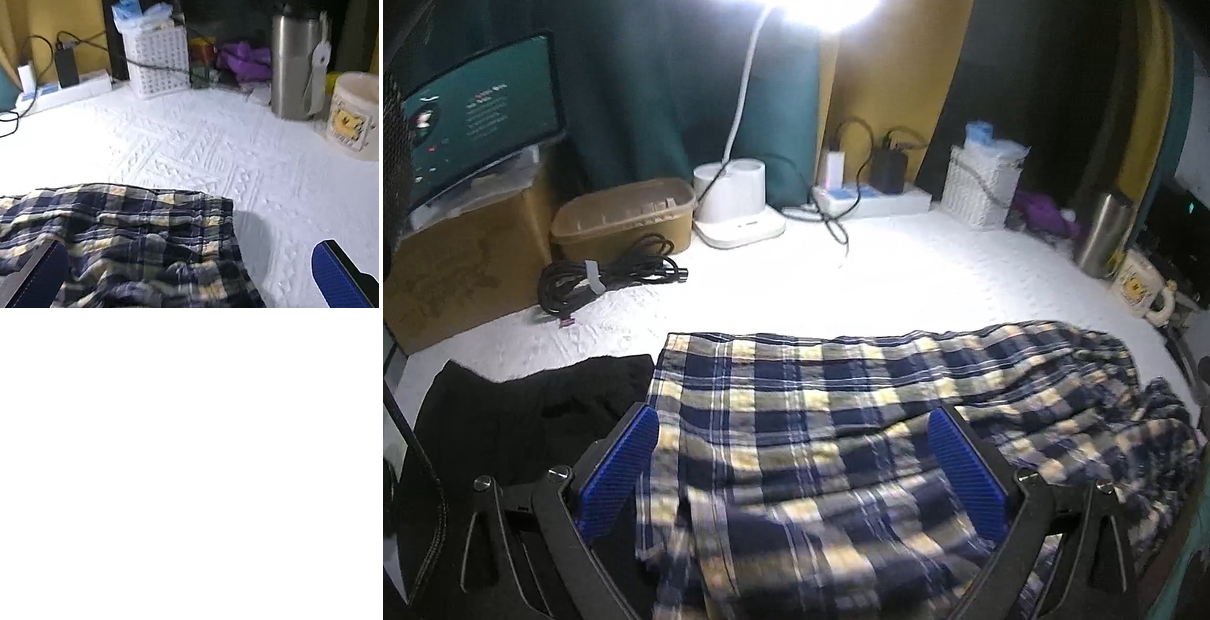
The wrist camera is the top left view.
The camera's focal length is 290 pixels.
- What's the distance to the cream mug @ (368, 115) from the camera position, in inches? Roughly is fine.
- 11 inches
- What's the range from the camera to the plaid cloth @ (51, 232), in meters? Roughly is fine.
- 0.23 meters
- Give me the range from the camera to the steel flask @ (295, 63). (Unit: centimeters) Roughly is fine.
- 35 centimeters
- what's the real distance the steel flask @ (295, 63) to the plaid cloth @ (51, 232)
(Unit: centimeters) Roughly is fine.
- 34 centimeters
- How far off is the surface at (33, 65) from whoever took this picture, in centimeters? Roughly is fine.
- 49 centimeters
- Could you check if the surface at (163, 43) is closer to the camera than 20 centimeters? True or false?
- false
